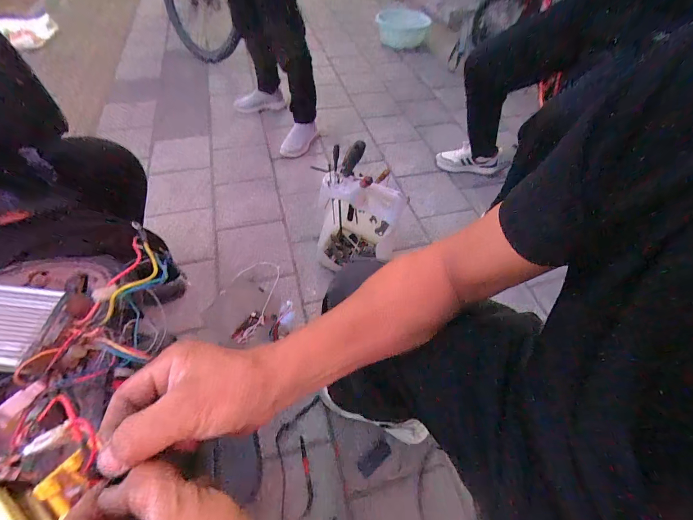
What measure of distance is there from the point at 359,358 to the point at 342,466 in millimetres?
546

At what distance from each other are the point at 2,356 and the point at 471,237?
1.420 feet

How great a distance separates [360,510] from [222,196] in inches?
43.44

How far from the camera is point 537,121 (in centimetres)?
99.1

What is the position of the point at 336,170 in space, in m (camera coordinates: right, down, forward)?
(-0.027, -0.257, 0.881)

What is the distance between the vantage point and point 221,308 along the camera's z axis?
897 millimetres

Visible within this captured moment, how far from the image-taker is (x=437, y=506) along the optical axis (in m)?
0.661

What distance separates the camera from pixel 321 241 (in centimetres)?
106.8

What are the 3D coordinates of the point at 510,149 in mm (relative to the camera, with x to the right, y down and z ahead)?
(858, -575, 1583)

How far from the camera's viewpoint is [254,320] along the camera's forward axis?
0.894 m

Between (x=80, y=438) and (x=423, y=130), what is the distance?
227.8 cm

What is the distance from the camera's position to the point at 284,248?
3.716 ft

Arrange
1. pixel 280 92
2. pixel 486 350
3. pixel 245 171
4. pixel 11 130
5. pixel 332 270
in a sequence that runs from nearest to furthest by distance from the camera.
pixel 486 350 → pixel 11 130 → pixel 332 270 → pixel 245 171 → pixel 280 92

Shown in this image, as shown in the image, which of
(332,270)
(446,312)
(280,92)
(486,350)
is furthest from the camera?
(280,92)

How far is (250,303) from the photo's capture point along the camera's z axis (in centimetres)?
91.6

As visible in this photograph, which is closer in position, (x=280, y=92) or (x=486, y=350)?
(x=486, y=350)

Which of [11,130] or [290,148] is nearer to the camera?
[11,130]

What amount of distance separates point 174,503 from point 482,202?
142.3 centimetres

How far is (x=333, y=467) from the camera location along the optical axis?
69.8cm

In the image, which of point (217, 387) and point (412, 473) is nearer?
point (217, 387)

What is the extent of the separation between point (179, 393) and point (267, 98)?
2271 millimetres

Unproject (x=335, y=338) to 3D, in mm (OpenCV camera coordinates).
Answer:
(-10, 72, 287)

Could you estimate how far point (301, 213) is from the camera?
1.241 metres
